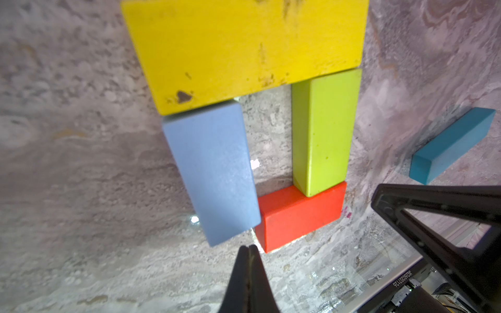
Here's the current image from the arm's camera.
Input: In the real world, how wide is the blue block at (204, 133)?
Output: 2.8 cm.
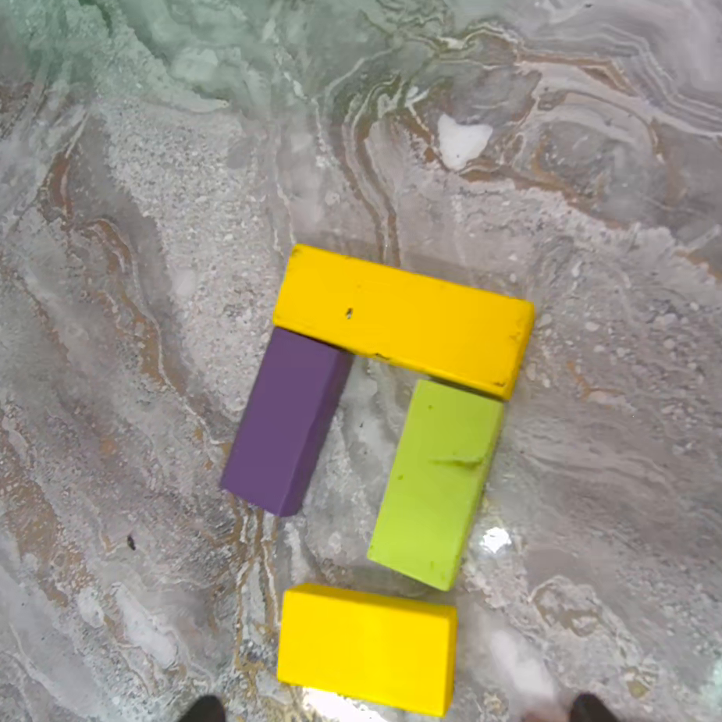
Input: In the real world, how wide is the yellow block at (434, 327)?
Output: 3.0 cm.
